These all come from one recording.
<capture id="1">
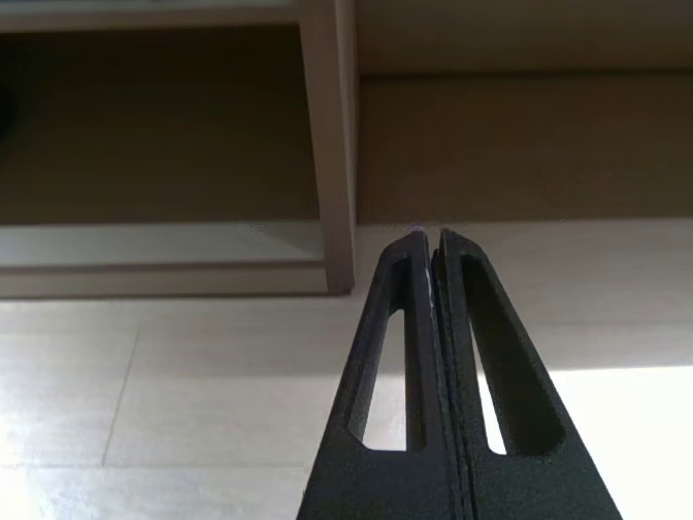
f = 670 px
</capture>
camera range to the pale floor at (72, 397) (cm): 86.0
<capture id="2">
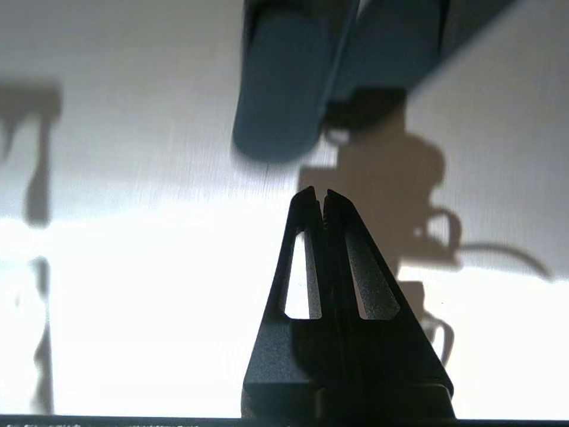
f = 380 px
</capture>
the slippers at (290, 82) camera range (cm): 33.9
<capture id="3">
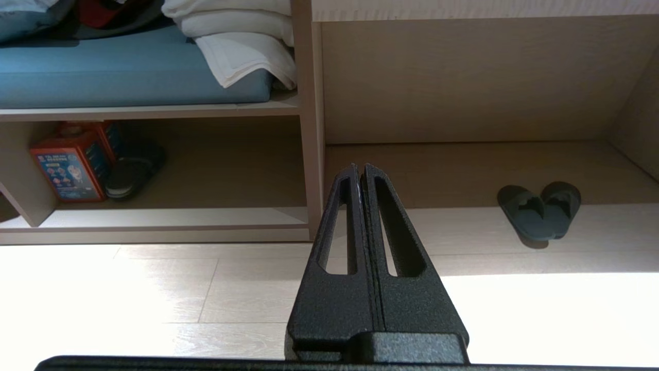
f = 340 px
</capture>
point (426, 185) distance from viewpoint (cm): 116.0
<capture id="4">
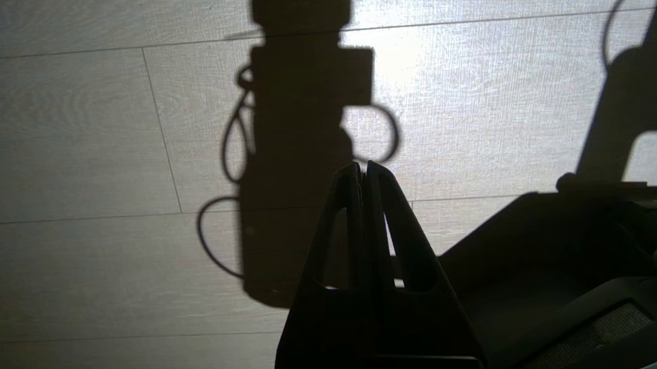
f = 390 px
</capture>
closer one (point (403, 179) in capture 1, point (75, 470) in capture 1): point (75, 470) in capture 1
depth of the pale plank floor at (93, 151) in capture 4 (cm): 46.1
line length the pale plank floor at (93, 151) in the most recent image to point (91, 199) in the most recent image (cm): 6.7
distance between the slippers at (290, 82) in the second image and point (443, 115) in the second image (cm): 14.5
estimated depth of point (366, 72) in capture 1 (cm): 126.1
